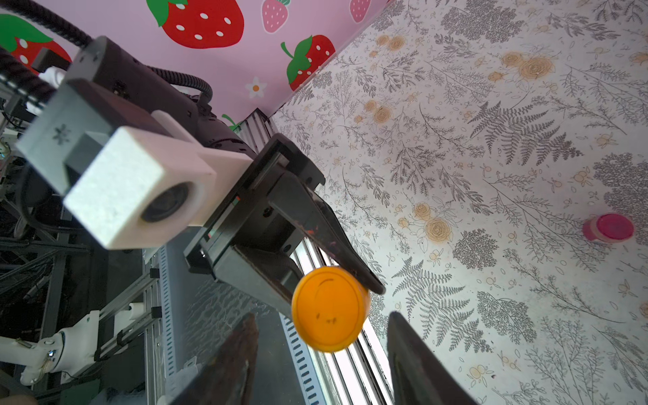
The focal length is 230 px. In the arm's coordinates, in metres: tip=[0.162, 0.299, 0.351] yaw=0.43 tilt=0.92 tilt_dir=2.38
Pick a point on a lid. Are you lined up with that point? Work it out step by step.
Lid: at (329, 308)
Spot straight below the gripper: (324, 327)
Gap right in the image ~ 0.002 m
Gap up in the image ~ 0.007 m
Image right, in the arm's axes = (cos(yaw), sin(yaw)) = (cos(0.43), sin(0.43)) = (0.909, 0.417)
Image up, in the arm's axes = (-sin(yaw), cos(yaw)) = (-0.417, 0.909)
Move = gap right * image right + gap up * image up = 0.002 * (0.909, 0.417) + 0.007 * (-0.417, 0.909) = (-0.001, 0.007) m
Goal = tip + move = (0.162, 0.299) + (-0.001, 0.007) = (0.161, 0.306) m
Distance to move = sqrt((-0.001)**2 + 0.007**2) = 0.007 m
Lined up (within 0.02 m)? 0.007 < 0.02, so yes
